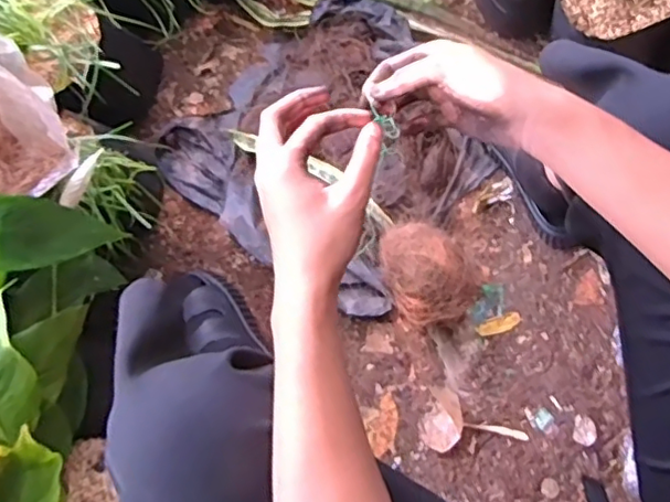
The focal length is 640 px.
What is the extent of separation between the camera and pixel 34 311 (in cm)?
72.5

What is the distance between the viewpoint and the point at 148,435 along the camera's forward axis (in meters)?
0.41

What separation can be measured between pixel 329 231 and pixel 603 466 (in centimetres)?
51.9

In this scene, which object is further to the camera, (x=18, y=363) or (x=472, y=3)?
(x=472, y=3)

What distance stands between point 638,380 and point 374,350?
1.369 ft

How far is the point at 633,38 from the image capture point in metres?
0.74

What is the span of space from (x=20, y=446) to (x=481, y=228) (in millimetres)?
549

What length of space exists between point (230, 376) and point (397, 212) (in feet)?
1.51

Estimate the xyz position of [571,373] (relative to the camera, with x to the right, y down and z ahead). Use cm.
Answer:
(29.0, 14.5, 76.7)

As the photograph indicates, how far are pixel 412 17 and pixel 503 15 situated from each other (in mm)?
140

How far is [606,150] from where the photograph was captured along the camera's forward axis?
1.157 ft

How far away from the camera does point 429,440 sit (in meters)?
0.79

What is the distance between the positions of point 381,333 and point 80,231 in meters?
0.38

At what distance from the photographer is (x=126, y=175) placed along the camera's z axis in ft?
2.62

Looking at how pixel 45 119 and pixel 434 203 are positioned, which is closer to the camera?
pixel 45 119

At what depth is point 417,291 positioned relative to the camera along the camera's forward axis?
0.76 m

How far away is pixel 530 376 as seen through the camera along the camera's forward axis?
783 mm

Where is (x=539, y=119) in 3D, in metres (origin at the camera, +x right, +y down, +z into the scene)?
(0.124, -0.079, 0.360)

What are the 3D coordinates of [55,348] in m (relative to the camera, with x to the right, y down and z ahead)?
(-0.264, 0.087, 0.695)

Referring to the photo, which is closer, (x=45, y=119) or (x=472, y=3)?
(x=45, y=119)

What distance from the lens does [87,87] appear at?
0.81 meters
